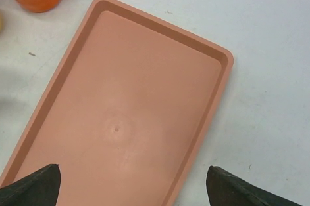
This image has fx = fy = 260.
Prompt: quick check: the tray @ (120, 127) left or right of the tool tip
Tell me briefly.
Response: The tray @ (120, 127) is positioned to the gripper's left.

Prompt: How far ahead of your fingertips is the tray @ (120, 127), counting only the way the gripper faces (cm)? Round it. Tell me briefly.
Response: The along-axis distance from the fingertips to the tray @ (120, 127) works out to 18 cm.

